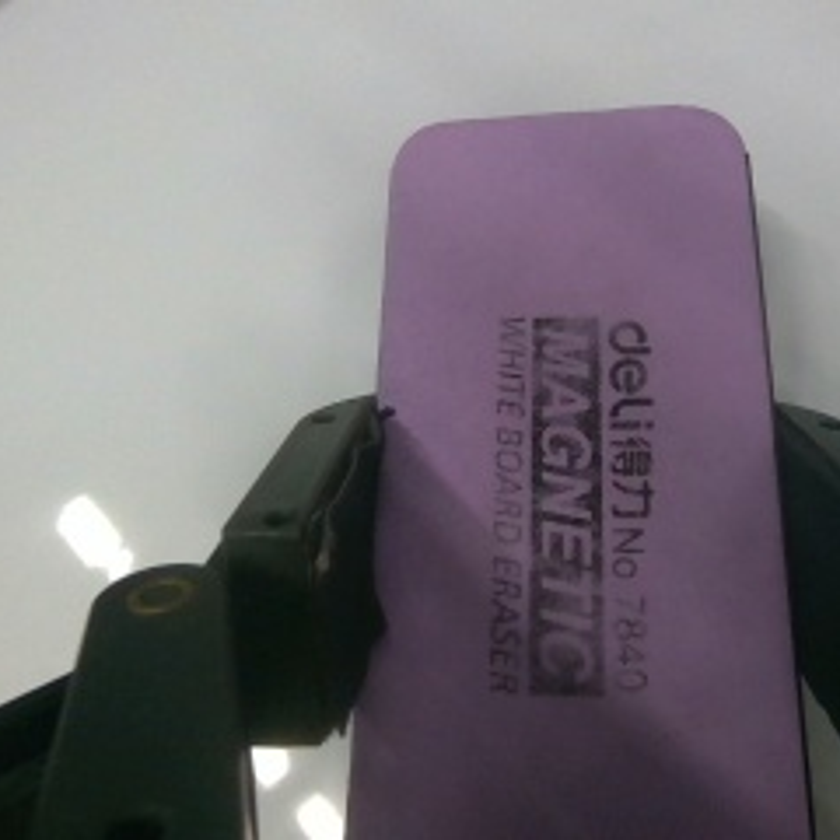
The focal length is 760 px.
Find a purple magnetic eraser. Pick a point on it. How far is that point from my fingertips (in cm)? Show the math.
Where the fingertips would meet: at (551, 478), depth ≈ 11.2 cm
Purple magnetic eraser: at (579, 712), depth ≈ 7.6 cm
Forward = object depth - fingertip depth = 7.6 - 11.2 = -3.6 cm
Right of the fingertips ≈ 0.0 cm
Down from the fingertips ≈ 2.1 cm
Straight-line distance = sqrt(forward^2 + right^2 + down^2) = sqrt((-3.6)^2 + 0.0^2 + 2.1^2) = 4.2 cm
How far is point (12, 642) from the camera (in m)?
0.124
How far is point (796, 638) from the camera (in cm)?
7.7
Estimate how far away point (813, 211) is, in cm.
12.9
